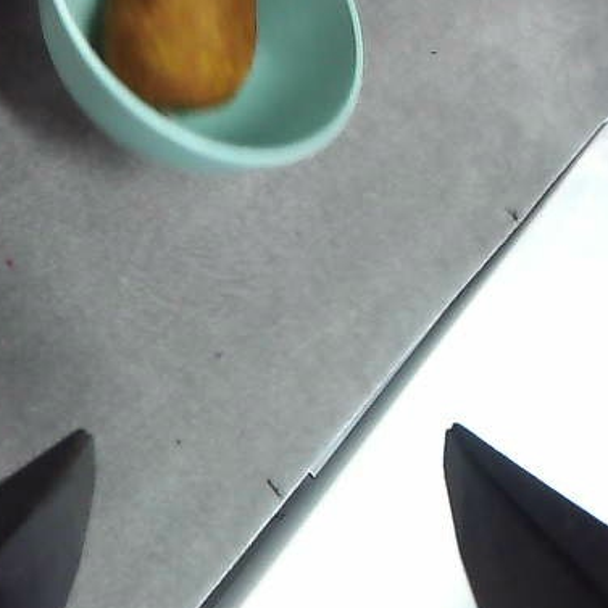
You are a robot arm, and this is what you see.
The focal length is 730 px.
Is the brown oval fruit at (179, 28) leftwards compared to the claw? Yes.
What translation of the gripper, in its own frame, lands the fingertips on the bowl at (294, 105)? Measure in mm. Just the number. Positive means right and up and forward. [8, 28, 210]
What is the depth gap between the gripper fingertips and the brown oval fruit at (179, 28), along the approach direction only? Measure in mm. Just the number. 185
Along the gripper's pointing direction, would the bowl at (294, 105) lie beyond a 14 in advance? No.
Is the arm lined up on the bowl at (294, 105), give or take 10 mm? No.
